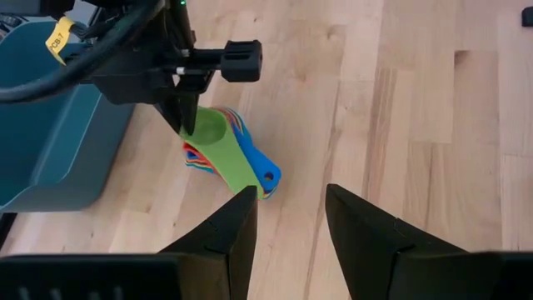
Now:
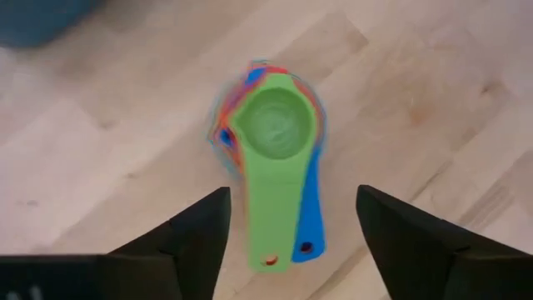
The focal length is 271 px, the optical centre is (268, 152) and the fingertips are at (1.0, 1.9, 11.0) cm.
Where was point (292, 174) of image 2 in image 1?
[228, 143]
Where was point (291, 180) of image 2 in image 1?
[230, 146]
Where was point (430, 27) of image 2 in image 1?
[275, 34]
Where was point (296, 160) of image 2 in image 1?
[227, 137]
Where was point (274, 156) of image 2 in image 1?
[214, 141]
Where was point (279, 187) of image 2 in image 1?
[226, 154]
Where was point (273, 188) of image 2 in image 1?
[224, 156]
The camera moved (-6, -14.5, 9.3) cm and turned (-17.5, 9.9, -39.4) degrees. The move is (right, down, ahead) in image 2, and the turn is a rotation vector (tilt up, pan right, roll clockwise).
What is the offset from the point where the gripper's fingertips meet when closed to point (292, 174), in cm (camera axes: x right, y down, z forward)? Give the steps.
Same point in image 1: (228, 143)
Lens distortion: small
Without the rotation = (228, 143) rotated by (17.5, -9.9, 39.4) degrees = (224, 18)
Shift in y = 18 − 174 = -156 px
Pixels from centre = 18 − 152 = -134 px
Depth = (focal length × move down − pixels from centre × move ahead) ÷ shift = (271 × (-14.5) − (-134) × 9.3) ÷ (-156) = (-3929.5 − (-1246.2)) ÷ (-156) = -2683.3 ÷ (-156) = 17.2 cm
Right of the camera = (x − centre x) × depth ÷ focal length = (292 − 268) × 17.2 ÷ 271 = 1.5 cm
Down from the camera = (y − centre y) × depth ÷ focal length = (174 − 152) × 17.2 ÷ 271 = 1.4 cm
Offset = (right, down, depth) − fingertips = (1.5, 1.4, 17.2) − (1.0, 1.9, 11.0) = (0.5, -0.5, 6.2) cm
Would the fingertips close on that exact spot? no
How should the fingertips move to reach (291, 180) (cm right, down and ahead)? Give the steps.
Same point in image 1: (230, 146)
Lens distortion: small
Without the rotation = (230, 146) rotated by (17.5, -9.9, 39.4) degrees = (223, 22)
Shift in y = 22 − 180 = -158 px
Pixels from centre = 22 − 152 = -130 px
Depth = (focal length × move down − pixels from centre × move ahead) ÷ shift = (271 × (-14.5) − (-130) × 9.3) ÷ (-158) = (-3929.5 − (-1209)) ÷ (-158) = -2720.5 ÷ (-158) = 17.2 cm
Right of the camera = (x − centre x) × depth ÷ focal length = (291 − 268) × 17.2 ÷ 271 = 1.5 cm
Down from the camera = (y − centre y) × depth ÷ focal length = (180 − 152) × 17.2 ÷ 271 = 1.8 cm
Offset = (right, down, depth) − fingertips = (1.5, 1.8, 17.2) − (1.0, 1.9, 11.0) = (0.5, -0.1, 6.2) cm
Would the fingertips close on that exact spot? no
